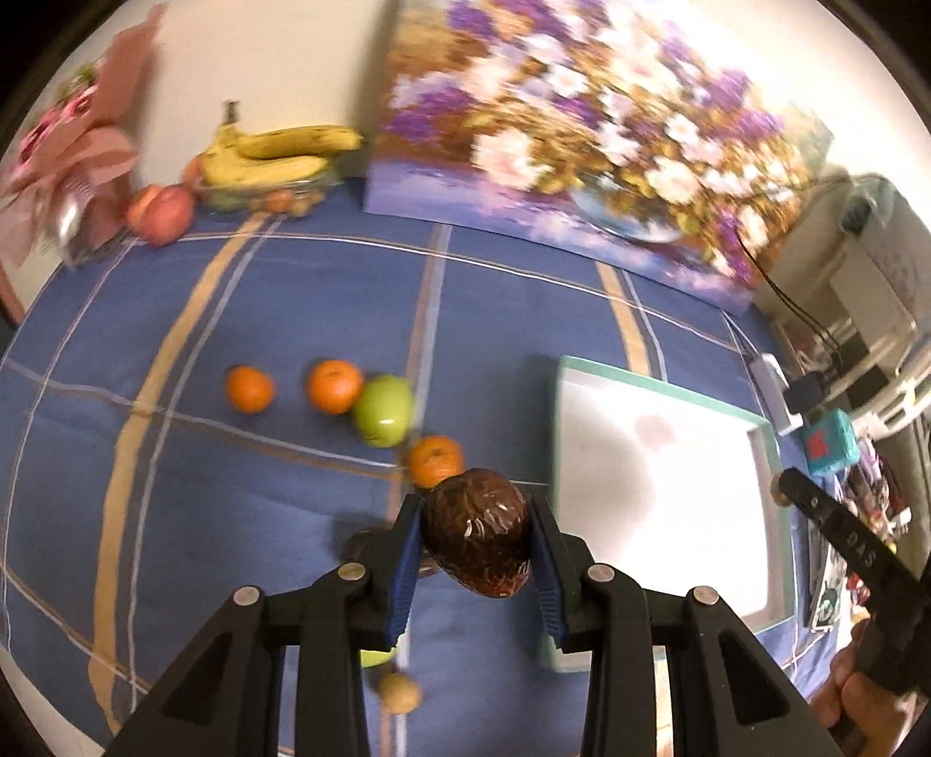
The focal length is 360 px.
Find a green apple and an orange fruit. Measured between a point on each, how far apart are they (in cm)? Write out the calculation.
Green apple: pixel (383, 408), depth ≈ 21.6 cm
Orange fruit: pixel (334, 385), depth ≈ 22.0 cm
Difference across the image ≈ 3.7 cm
Depth difference = 22.0 - 21.6 = 0.4 cm
Distance = √(difference across the image² + depth difference²) = √(3.7² + 0.4²) = 3.7 cm
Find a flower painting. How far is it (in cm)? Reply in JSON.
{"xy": [615, 132], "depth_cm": 27.9}
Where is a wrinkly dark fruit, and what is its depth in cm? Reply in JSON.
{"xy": [476, 519], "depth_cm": 9.7}
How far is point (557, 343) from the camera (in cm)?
31.2
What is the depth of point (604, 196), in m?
0.341
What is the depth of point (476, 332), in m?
0.299
